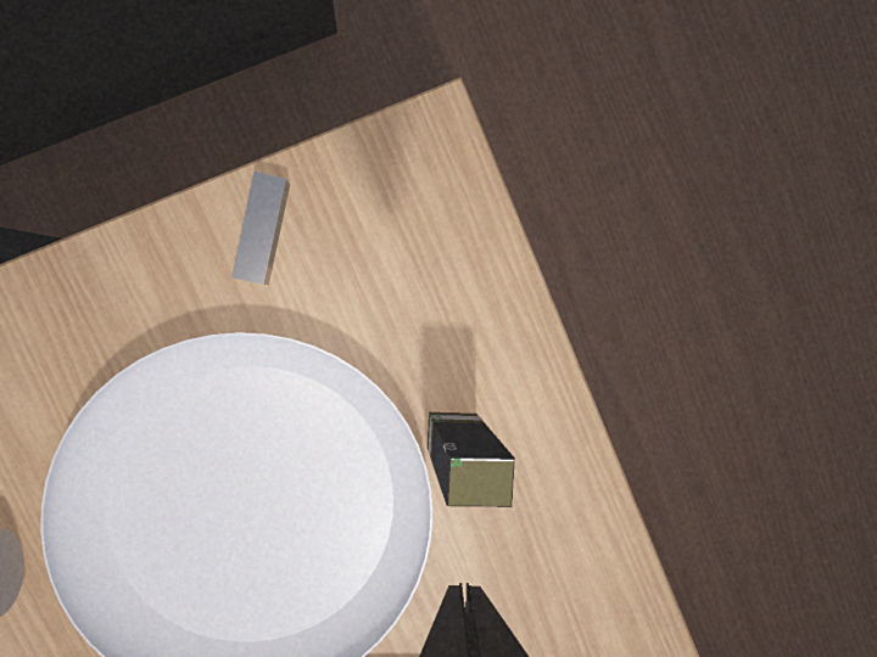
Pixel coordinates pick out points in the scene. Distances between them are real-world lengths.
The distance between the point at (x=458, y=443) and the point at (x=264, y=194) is 0.186 m.
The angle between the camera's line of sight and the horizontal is 83 deg.
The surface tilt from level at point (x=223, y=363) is 33 deg.
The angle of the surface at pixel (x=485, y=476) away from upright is 90 deg.
